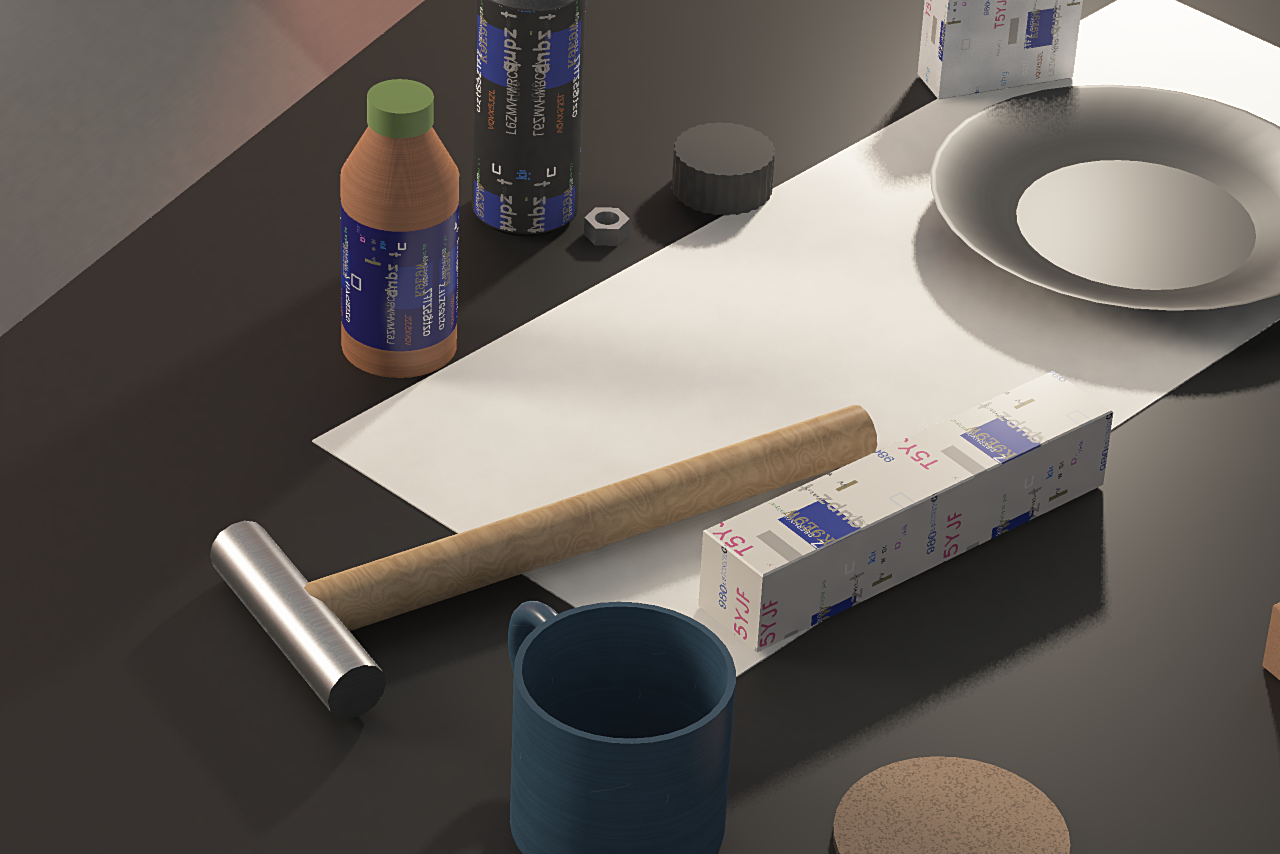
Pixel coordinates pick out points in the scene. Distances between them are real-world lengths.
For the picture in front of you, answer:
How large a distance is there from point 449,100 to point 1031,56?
0.307 m

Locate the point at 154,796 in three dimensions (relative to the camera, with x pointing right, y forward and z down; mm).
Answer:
(-194, 1505, 148)

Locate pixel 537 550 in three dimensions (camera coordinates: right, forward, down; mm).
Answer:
(-44, 1617, 53)

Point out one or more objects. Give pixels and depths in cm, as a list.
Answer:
- hammer (505, 549): 161.0 cm
- cap (723, 168): 186.3 cm

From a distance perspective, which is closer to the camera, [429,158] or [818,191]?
[429,158]

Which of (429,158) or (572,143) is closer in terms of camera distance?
(429,158)

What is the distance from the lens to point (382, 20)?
340.3cm

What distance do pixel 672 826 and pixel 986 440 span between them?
284 millimetres

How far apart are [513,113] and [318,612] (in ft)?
1.119

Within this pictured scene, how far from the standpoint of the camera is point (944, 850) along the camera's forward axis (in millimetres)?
1492

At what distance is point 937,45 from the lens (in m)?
1.959

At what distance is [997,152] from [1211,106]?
0.393ft

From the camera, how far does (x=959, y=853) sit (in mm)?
1491

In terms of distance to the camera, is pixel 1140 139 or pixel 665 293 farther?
pixel 1140 139

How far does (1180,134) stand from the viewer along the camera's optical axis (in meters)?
1.929

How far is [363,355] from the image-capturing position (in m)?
1.746

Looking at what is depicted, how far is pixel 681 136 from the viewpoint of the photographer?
74.25 inches

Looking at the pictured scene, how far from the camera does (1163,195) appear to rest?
74.64 inches
